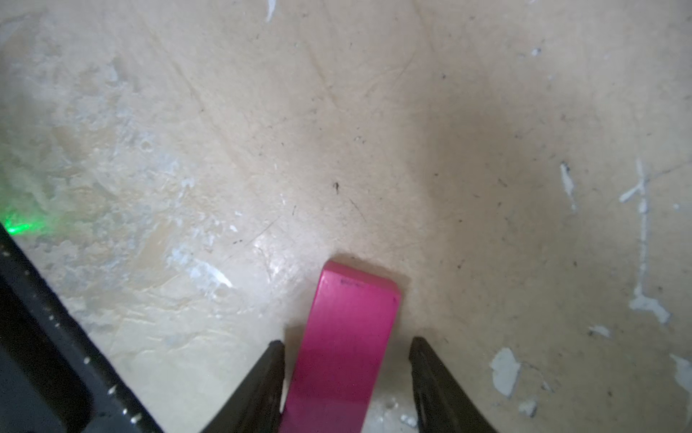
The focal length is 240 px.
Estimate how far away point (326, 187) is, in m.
0.10
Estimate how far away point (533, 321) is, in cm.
9.5
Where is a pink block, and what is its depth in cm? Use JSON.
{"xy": [351, 318], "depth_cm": 8.4}
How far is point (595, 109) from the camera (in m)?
0.09
